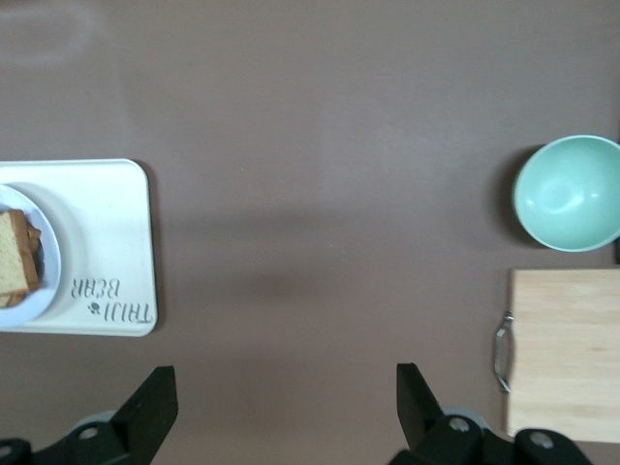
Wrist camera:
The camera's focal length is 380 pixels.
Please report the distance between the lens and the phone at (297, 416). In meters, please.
no phone in view
Find the plate. Give the pixel, then the depth in meters.
(47, 261), 0.576 meters
